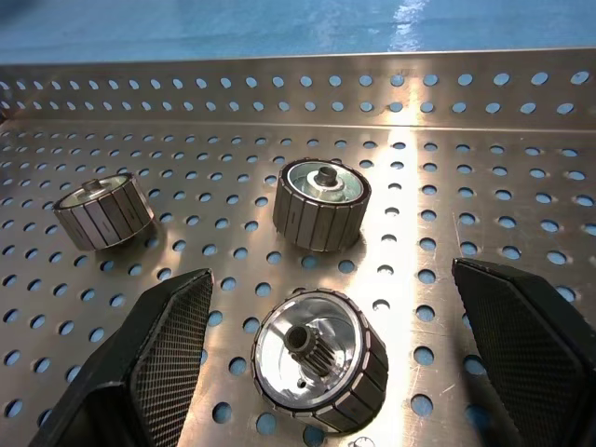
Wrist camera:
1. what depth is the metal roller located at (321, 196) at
The depth is 14.1 centimetres.
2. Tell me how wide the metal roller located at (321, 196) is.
Around 3.5 centimetres across.
